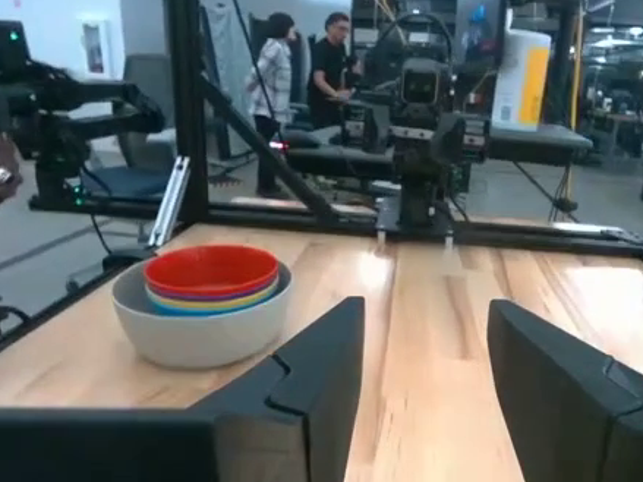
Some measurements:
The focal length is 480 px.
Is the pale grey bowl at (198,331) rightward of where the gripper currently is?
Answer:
no
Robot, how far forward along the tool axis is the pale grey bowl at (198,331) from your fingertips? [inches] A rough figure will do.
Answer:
10
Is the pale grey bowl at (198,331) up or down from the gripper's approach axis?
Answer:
down
